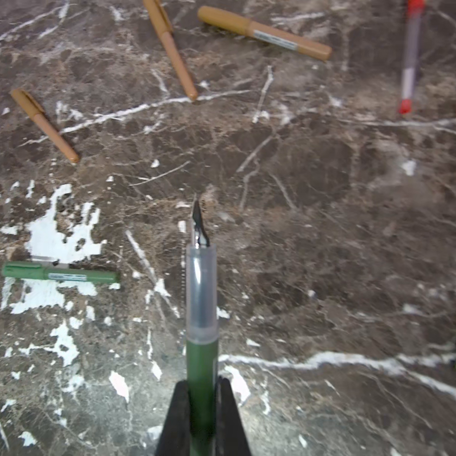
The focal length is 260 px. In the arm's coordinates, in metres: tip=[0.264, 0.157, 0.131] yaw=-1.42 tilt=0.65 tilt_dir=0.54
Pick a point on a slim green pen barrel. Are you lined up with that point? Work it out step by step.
Slim green pen barrel: at (202, 326)
Spot straight below the gripper: (196, 374)
Gap right in the image ~ 0.005 m
Gap up in the image ~ 0.018 m
Image right, in the arm's axes = (cos(yaw), sin(yaw)) = (cos(-1.42), sin(-1.42)) = (0.150, -0.989)
Image up, in the arm's axes = (-sin(yaw), cos(yaw)) = (0.989, 0.150)
Move = gap right * image right + gap up * image up = 0.005 * (0.150, -0.989) + 0.018 * (0.989, 0.150) = (0.019, -0.002) m
Target = tip + move = (0.264, 0.157) + (0.019, -0.002) = (0.283, 0.155) m
Distance to move = sqrt(0.019**2 + (-0.002)**2) = 0.019 m
Lined up (within 0.02 m)? 0.019 < 0.02, so yes
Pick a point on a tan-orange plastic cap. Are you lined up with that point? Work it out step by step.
Tan-orange plastic cap: at (215, 16)
Spot straight below the gripper: (196, 374)
Gap right in the image ~ -0.017 m (measured in the arm's xy plane; from this camera angle, the point appears right of the landing spot)
Gap up in the image ~ 0.267 m
Image right, in the arm's axes = (cos(yaw), sin(yaw)) = (cos(-1.42), sin(-1.42)) = (0.150, -0.989)
Image up, in the arm's axes = (-sin(yaw), cos(yaw)) = (0.989, 0.150)
Move = gap right * image right + gap up * image up = -0.017 * (0.150, -0.989) + 0.267 * (0.989, 0.150) = (0.262, 0.057) m
Target = tip + move = (0.264, 0.157) + (0.262, 0.057) = (0.526, 0.214) m
Distance to move = sqrt(0.262**2 + 0.057**2) = 0.268 m
Lined up (within 0.02 m)? 0.268 >= 0.02, so no
